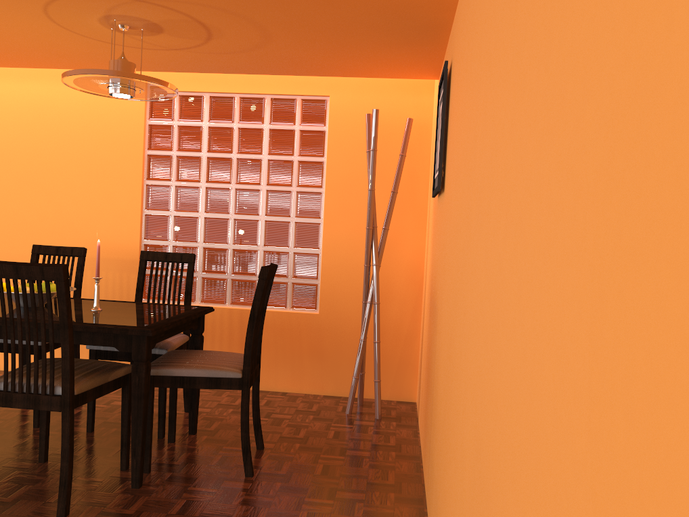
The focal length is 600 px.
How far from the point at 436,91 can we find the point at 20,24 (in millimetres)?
1897

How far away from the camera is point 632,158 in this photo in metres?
0.39

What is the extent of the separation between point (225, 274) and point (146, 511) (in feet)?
5.62

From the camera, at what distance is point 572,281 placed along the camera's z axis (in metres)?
0.51

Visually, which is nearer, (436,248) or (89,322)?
(89,322)

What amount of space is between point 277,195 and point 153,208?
0.75 m

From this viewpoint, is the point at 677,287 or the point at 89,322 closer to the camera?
the point at 677,287

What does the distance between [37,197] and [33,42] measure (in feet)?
3.89

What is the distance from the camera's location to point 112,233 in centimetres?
355

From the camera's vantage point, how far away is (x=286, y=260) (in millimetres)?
3482

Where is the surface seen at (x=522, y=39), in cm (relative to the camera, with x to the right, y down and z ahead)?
(24, -29, 80)

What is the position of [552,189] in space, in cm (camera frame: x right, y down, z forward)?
(21, -7, 59)

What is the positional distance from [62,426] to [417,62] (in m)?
2.01

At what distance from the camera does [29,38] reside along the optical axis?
2611 mm

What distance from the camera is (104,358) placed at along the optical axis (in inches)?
104

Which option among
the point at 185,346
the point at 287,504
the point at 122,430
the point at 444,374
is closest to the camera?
the point at 444,374

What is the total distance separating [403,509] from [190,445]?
39.3 inches

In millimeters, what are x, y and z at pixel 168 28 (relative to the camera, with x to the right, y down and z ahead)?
(-696, -911, 2379)

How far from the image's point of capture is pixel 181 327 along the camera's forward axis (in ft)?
8.07

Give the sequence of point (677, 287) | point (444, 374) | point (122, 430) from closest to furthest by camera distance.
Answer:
point (677, 287)
point (444, 374)
point (122, 430)

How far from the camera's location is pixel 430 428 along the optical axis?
2.17 metres

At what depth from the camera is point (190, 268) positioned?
3.00 meters

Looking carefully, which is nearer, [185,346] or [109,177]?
[185,346]
